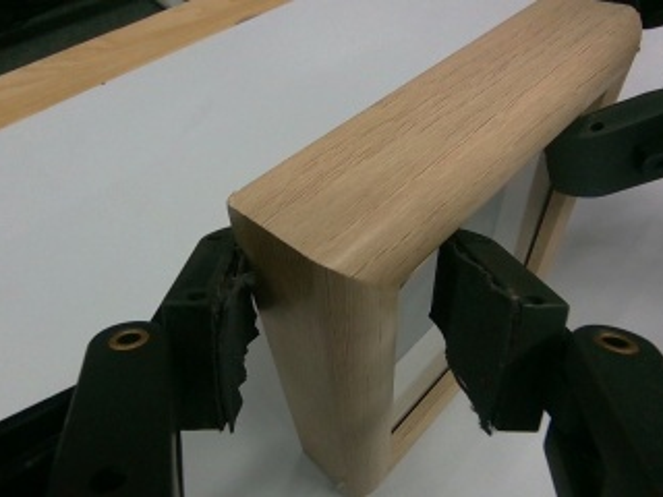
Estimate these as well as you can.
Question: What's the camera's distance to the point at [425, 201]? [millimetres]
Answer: About 76 millimeters

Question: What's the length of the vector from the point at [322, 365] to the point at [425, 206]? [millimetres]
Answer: About 36 millimeters

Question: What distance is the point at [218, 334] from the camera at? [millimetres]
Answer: About 70 millimeters

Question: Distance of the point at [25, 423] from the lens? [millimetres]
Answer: About 59 millimeters

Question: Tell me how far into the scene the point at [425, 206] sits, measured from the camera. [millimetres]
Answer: About 76 millimeters

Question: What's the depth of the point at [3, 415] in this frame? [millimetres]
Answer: About 167 millimeters

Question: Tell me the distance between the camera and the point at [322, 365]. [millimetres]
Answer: About 88 millimeters

